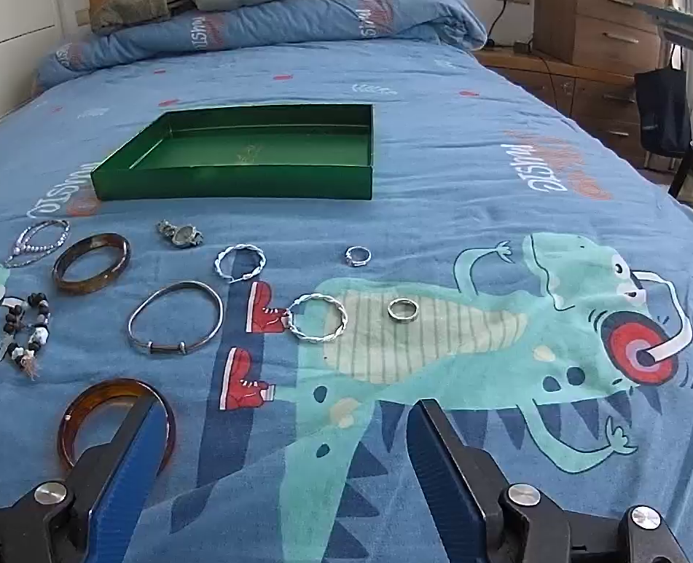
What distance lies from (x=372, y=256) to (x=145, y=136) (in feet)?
1.230

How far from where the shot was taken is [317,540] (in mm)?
193

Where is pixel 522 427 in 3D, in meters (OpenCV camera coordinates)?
(0.102, 0.081, 0.233)

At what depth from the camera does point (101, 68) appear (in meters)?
1.288

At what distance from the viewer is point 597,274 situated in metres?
0.328

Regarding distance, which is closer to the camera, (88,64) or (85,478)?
(85,478)

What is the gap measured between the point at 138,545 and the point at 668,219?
565 millimetres

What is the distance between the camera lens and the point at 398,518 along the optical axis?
0.201 m

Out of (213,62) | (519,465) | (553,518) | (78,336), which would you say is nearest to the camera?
(553,518)

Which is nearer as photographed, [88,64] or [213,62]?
[213,62]

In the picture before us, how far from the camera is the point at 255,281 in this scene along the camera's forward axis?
32.6cm

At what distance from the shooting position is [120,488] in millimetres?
74

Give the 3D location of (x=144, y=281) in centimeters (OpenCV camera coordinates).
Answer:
(-15.9, 0.0, 32.9)

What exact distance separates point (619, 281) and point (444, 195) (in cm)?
18.8

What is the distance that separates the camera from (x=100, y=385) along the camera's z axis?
0.240 meters

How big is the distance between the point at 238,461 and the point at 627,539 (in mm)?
199

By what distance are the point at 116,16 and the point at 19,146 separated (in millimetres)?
835

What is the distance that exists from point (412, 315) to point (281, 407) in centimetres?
11.0

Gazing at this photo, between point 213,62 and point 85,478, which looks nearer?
point 85,478

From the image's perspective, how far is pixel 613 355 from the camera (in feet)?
0.874

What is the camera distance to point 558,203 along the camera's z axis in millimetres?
418

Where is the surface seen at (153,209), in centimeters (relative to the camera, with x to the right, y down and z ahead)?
(-19.1, -7.3, 41.4)

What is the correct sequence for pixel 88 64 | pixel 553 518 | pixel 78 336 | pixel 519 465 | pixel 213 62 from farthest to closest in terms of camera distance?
pixel 88 64, pixel 213 62, pixel 78 336, pixel 519 465, pixel 553 518
